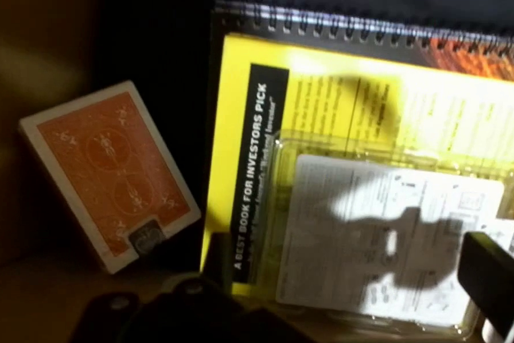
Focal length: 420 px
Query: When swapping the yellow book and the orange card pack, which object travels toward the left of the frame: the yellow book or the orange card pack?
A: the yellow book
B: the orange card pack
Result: A
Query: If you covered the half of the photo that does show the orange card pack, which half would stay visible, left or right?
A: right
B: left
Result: A
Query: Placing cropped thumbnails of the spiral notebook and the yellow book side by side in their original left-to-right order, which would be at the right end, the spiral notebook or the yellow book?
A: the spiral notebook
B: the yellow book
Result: A
